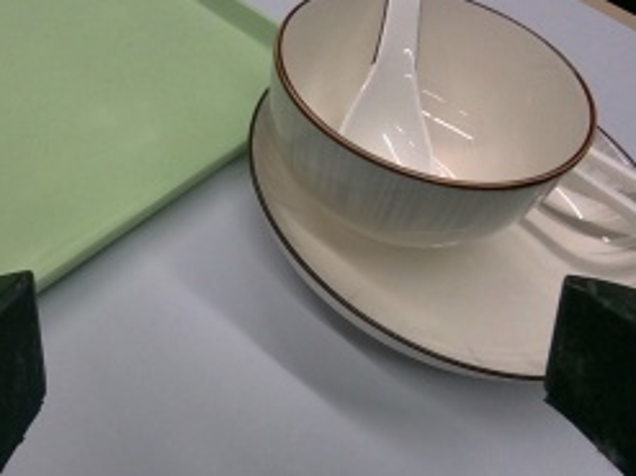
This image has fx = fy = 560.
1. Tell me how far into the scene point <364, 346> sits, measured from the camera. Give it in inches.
8.2 inches.
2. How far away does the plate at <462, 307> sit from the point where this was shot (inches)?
9.0 inches.
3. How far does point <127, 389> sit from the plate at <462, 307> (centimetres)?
13.2 centimetres.
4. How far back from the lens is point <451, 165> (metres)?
0.256 metres.
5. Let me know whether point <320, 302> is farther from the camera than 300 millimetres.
No.
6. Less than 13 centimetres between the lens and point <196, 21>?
No.
